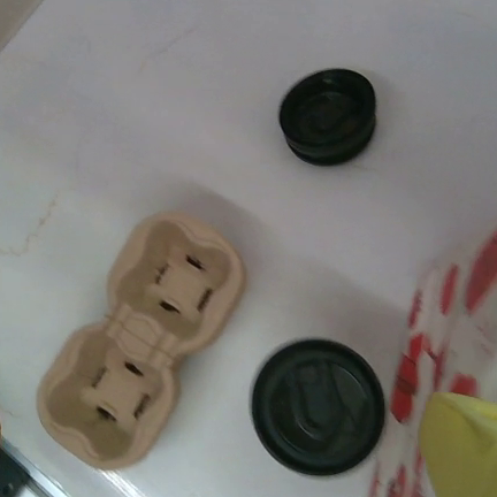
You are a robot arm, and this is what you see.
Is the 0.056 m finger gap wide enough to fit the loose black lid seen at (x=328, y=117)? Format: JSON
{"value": false}
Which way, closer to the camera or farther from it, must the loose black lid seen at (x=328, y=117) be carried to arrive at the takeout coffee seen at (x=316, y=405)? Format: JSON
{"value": "closer"}
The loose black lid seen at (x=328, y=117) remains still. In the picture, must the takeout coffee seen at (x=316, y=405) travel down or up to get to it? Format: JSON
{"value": "up"}
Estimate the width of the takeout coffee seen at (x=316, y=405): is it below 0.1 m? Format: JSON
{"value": true}
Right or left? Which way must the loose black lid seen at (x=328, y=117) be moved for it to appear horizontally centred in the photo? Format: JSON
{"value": "left"}
